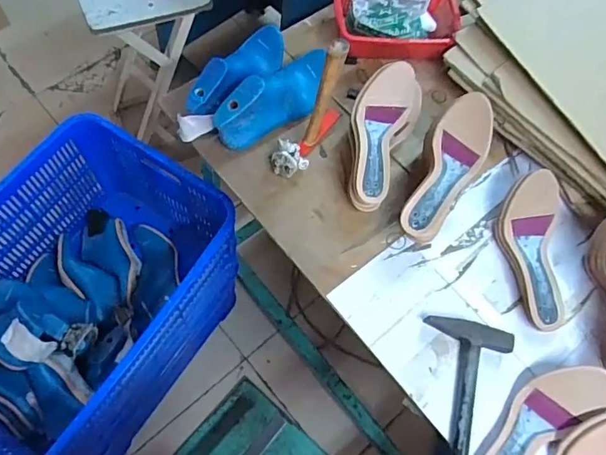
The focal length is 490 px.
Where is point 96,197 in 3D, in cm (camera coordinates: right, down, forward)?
(-52.1, -7.7, 119.6)

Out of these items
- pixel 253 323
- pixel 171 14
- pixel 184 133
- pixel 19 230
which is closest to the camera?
pixel 184 133

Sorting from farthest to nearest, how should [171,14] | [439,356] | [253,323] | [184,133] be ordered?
[253,323] → [171,14] → [184,133] → [439,356]

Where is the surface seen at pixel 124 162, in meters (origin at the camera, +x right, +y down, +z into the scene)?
(-0.427, -0.155, 1.139)

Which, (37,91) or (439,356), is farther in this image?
(37,91)

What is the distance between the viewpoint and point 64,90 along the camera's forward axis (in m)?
1.807

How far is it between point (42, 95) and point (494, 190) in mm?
1662

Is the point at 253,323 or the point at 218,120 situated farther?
the point at 253,323

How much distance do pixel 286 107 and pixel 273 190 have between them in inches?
5.59

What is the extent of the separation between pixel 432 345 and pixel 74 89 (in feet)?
5.542

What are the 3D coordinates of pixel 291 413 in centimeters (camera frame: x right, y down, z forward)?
(-3.4, 53.1, 138.6)

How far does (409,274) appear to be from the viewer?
748 millimetres

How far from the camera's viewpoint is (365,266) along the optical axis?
741mm

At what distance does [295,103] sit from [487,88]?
1.077ft

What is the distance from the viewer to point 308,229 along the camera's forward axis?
29.99 inches

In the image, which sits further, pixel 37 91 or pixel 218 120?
pixel 37 91

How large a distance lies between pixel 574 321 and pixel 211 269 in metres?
0.639

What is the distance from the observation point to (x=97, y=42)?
1.903 metres

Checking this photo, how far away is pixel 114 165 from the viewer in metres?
1.151

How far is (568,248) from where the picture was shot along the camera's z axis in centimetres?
81.1

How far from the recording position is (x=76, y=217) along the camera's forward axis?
1.159m

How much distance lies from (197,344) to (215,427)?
0.759ft

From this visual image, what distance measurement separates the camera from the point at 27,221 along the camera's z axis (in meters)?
1.024
